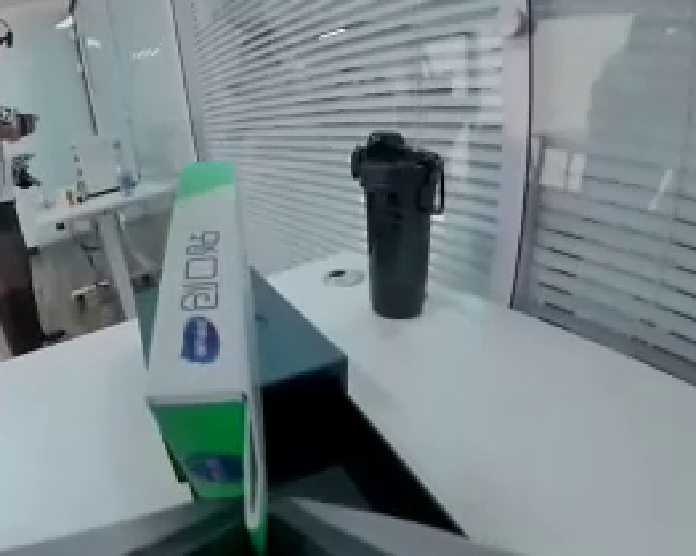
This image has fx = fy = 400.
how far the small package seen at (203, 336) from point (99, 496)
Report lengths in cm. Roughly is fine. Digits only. 26
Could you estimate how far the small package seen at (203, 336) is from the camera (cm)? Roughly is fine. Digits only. 9
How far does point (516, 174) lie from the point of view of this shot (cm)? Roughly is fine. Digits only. 47
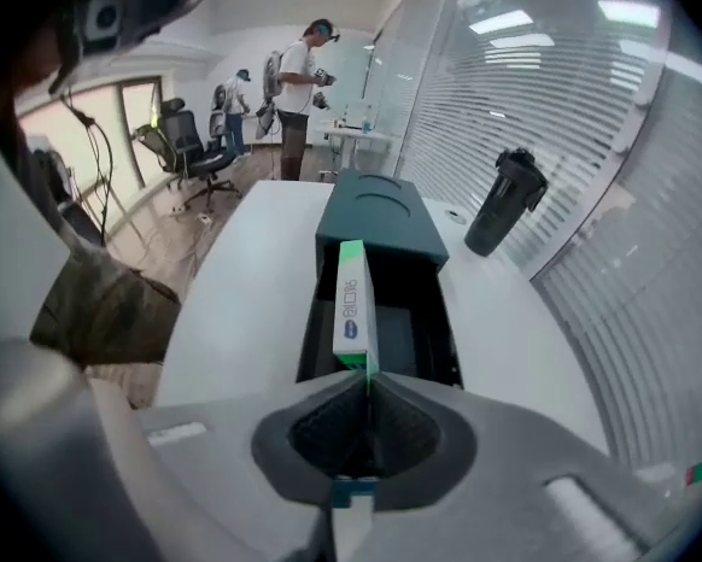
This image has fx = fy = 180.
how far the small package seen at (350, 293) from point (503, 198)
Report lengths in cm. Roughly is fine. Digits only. 32
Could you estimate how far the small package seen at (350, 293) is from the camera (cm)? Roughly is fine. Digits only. 13
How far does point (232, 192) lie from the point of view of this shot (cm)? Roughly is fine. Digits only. 196
